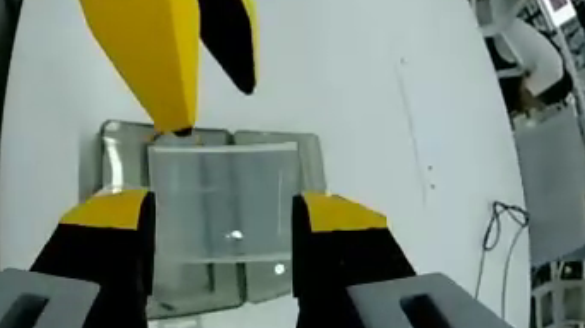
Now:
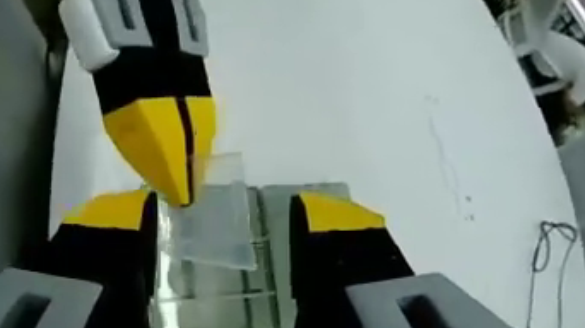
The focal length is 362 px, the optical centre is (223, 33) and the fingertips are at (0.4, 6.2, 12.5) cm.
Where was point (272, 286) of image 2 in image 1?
[241, 244]
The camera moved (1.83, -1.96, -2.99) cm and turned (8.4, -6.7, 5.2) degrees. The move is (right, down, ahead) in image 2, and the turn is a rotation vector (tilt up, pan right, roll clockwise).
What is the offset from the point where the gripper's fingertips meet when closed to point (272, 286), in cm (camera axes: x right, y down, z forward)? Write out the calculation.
Match in image 1: (241, 244)
Lens distortion: too large to triangulate
Estimated depth ≈ 27.0 cm
Right of the camera ≈ 4.5 cm
Down from the camera ≈ 23.1 cm
Offset = (right, down, depth) − fingertips = (4.5, 23.1, 27.0) − (0.4, 6.2, 12.5) = (4.1, 16.9, 14.5) cm
Between the fingers? no
